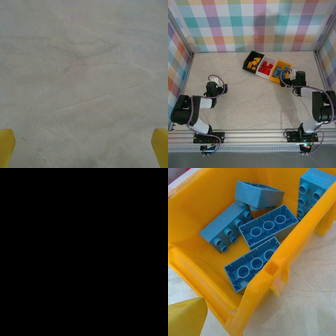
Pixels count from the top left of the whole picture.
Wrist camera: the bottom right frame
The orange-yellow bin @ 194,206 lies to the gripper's left.
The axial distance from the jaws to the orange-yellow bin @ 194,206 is 2.9in.
